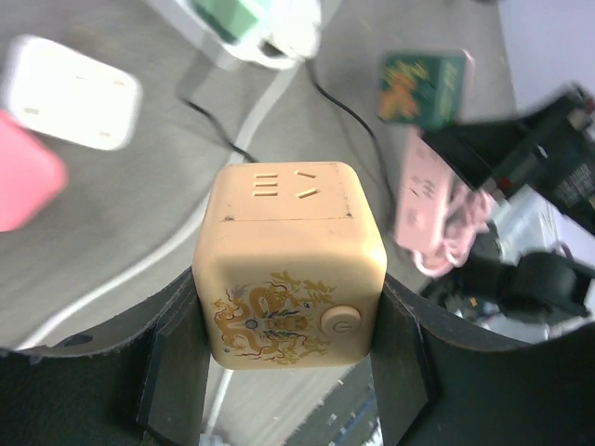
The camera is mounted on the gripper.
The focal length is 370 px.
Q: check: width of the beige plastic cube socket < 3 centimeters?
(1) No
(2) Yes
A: (1)
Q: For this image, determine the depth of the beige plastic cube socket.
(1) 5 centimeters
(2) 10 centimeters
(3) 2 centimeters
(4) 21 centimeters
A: (2)
